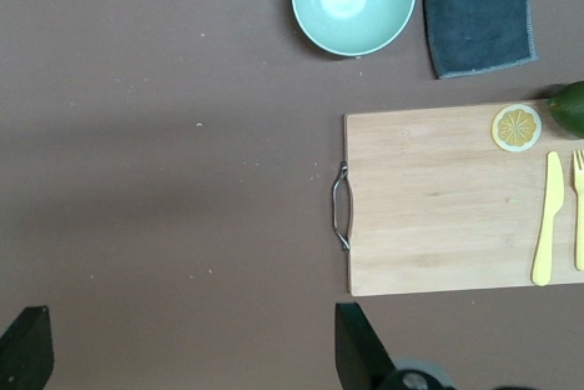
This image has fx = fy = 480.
If this photo were cut into a left photo and a right photo, which one, left or right, would the slice at (515,124) mostly be missing from?
Answer:
left
Assuming x increases rightward, does the slice at (515,124) have a larger x-coordinate than the image's centre pixel?
Answer:
yes
